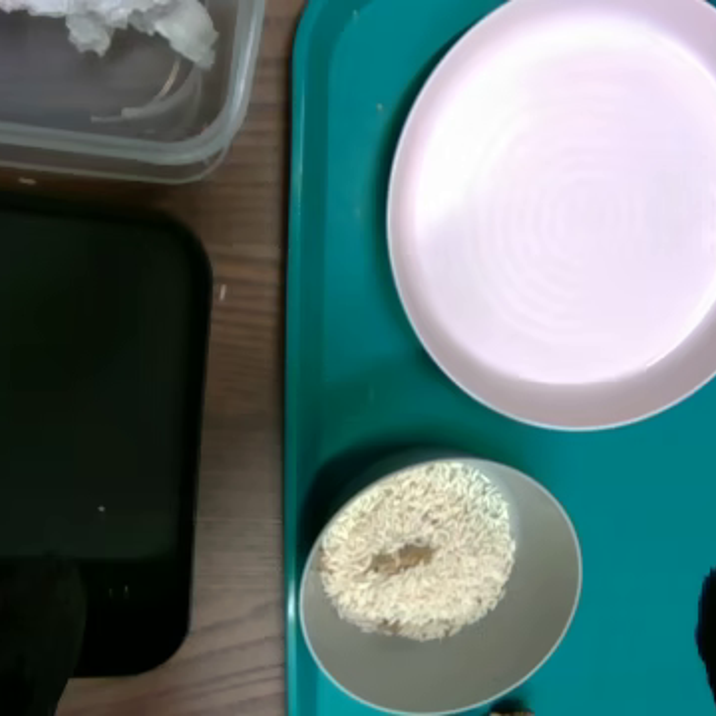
[request] How much approach distance remains between the fingertips and the teal tray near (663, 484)? No need to be exact. Write numbers in words.
[reply] twenty centimetres
[request] Which is closer to the hand's fingertips, the plate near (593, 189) or the rice?
[reply] the rice
[request] My fingers vs the teal tray: how far apart, left to right? No need to be exact. Write numbers in words.
[reply] right fourteen centimetres
